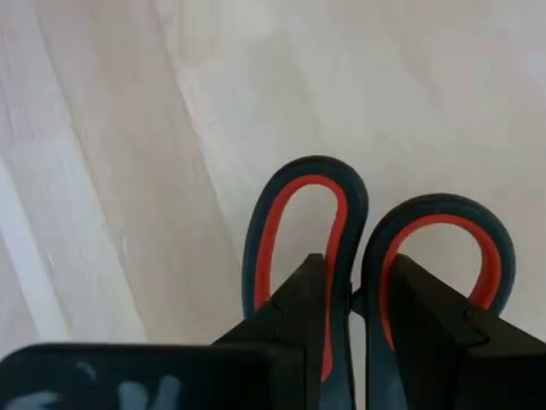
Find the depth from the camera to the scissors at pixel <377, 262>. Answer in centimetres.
9.2 cm
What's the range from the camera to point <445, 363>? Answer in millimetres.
62 mm
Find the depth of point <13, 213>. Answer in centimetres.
16.0 cm
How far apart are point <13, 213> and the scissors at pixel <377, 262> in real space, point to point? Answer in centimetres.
14.9 cm
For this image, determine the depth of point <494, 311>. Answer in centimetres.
9.2 cm
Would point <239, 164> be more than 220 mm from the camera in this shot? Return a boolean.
false
